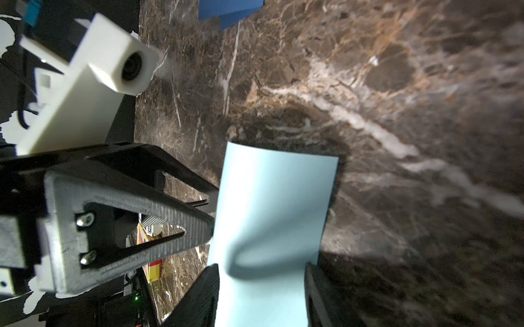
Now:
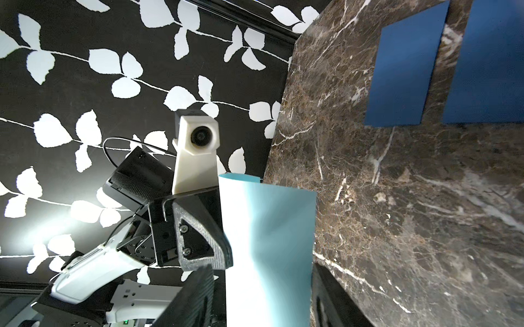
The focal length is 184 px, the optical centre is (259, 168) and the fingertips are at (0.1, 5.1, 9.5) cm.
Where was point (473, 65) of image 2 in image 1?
out of view
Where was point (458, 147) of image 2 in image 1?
[303, 26]
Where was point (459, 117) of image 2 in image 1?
out of view
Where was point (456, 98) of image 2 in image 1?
out of view
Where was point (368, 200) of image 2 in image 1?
[221, 141]
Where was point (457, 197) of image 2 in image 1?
[303, 106]
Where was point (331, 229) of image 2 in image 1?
[192, 191]
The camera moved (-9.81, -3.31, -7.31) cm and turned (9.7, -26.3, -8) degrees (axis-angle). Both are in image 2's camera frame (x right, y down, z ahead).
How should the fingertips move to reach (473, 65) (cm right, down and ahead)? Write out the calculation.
Same point in image 1: out of view, so can't triangulate
Depth by eye ≈ 15.5 cm
Right of the camera ≈ 18.1 cm
Down from the camera ≈ -8.1 cm
Offset = (right, down, depth) − fingertips = (18.1, -8.1, 15.5) − (0.1, 5.1, 9.5) = (18.0, -13.2, 6.0) cm
Would closing now pinch that exact spot? no
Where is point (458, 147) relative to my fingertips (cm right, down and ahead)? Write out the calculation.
Same point in image 1: (303, 26)
Lens distortion: small
Without the rotation = (303, 26) rotated by (-9.7, 26.3, 8) degrees = (421, 55)
Shift in y = 55 − 147 = -92 px
Pixels from centre = 55 − 168 = -113 px
Depth = (focal length × move down − pixels from centre × move ahead) ÷ shift = (184 × (-3.31) − (-113) × (-7.31)) ÷ (-92) = (-609.04 − 826.03) ÷ (-92) = -1435.07 ÷ (-92) = 15.6 cm
Right of the camera ≈ 17.0 cm
Down from the camera ≈ -1.7 cm
Offset = (right, down, depth) − fingertips = (17.0, -1.7, 15.6) − (0.1, 5.1, 9.5) = (16.9, -6.8, 6.1) cm
Would closing now pinch that exact spot? no
